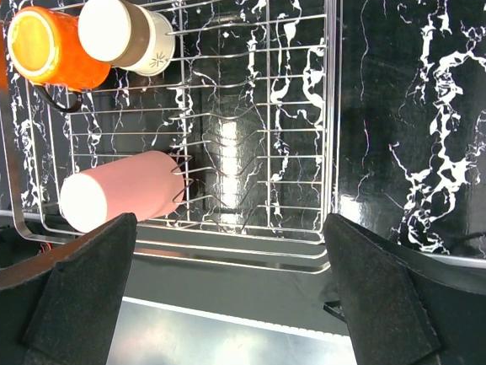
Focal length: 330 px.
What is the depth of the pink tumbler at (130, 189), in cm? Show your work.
Real span: about 14.2 cm
Edges: (61, 205), (182, 177)
Span in pixels = sqrt((182 - 61)^2 + (205 - 177)^2) = 124 px
Depth = focal length * real span / span in pixels = 330 * 14.2 / 124 = 37.8 cm
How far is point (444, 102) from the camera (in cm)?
34.4
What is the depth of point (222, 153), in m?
0.435
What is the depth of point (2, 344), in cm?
6.4
